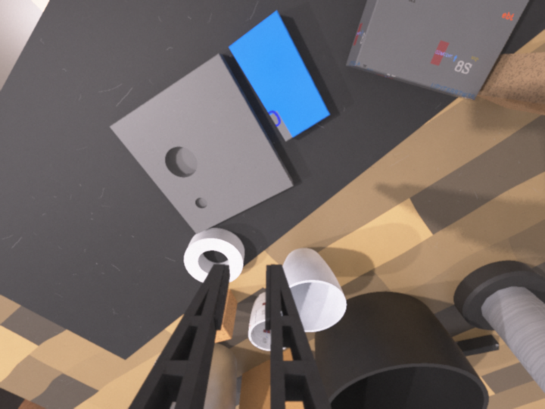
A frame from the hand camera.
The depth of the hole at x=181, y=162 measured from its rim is 0.4 inches.
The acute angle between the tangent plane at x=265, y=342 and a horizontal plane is 89°.
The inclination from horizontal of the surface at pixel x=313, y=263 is 80°.
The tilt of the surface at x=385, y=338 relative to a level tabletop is 88°.
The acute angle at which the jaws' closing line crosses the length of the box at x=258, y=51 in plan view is 58°.
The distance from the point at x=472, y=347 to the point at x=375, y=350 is 7.3 inches.
